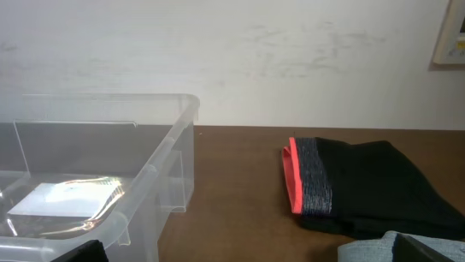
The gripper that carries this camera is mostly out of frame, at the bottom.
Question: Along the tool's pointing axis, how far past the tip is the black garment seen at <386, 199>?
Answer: 227mm.

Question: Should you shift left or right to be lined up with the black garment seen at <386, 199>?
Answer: Right.

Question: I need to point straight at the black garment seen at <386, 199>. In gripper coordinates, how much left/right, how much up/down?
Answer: Right 189mm and down 130mm.

